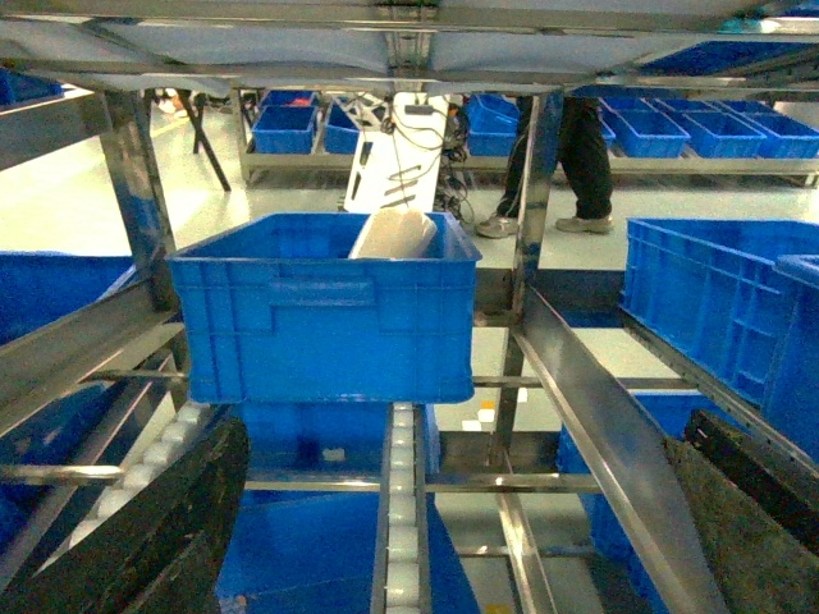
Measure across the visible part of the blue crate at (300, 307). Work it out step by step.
True size ~ 29.8 cm
Opposite edges: (182, 307), (472, 307)
Size in pixels = 472 - 182 = 290 px
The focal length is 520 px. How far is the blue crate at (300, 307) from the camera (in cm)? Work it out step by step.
Distance from the camera = focal length * true size / size in pixels = 520 * 29.8 / 290 = 53.4 cm
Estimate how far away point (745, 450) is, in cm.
8.4
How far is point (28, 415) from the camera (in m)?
0.553
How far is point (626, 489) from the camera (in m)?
0.466
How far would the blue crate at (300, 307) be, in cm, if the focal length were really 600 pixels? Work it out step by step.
Distance from the camera = focal length * true size / size in pixels = 600 * 29.8 / 290 = 61.7 cm
